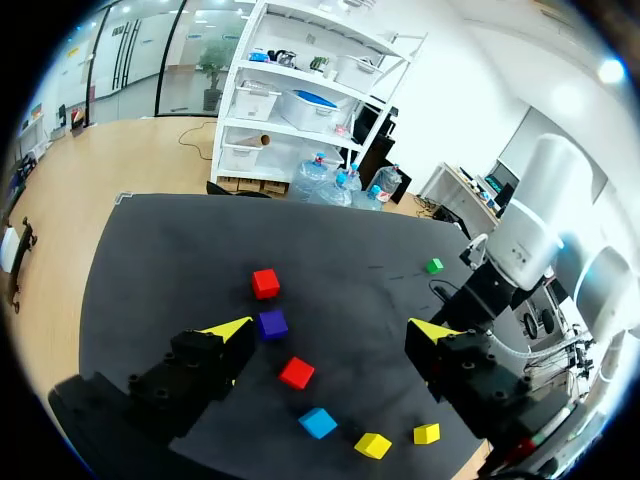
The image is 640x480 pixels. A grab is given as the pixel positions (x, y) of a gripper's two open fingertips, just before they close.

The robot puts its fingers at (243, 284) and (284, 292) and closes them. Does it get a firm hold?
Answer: Yes

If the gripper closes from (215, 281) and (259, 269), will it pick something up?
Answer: No

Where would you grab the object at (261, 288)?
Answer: [[240, 293], [285, 283]]

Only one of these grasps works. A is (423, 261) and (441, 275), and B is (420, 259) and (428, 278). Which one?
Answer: A

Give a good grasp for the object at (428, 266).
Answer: [[427, 260], [436, 278]]

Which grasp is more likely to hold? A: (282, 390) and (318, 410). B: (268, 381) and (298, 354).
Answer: B

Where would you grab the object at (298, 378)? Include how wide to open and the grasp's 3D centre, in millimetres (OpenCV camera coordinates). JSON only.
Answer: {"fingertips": [[275, 363], [310, 385]], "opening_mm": 53, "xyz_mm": [-45, 163, 223]}

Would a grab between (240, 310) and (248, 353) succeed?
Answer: No

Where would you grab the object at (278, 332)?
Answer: [[251, 331], [288, 324]]

